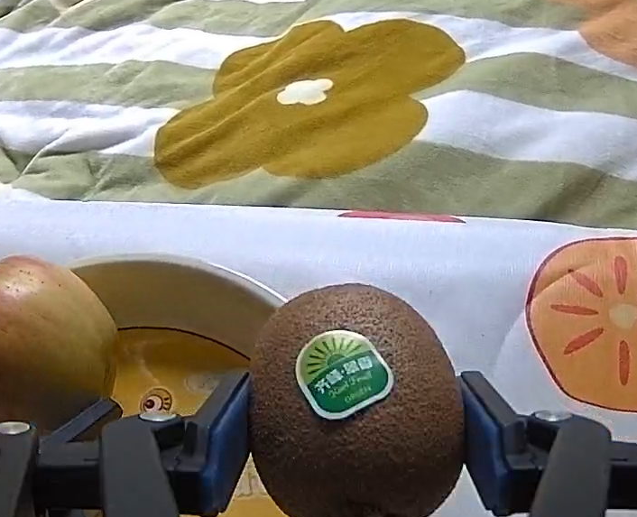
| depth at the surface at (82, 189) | 621 millimetres |
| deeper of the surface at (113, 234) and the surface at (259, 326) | the surface at (113, 234) |
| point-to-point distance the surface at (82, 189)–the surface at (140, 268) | 409 millimetres |
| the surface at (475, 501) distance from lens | 214 millimetres |
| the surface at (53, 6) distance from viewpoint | 829 millimetres |
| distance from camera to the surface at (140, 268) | 251 millimetres |
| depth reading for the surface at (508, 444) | 101 millimetres |
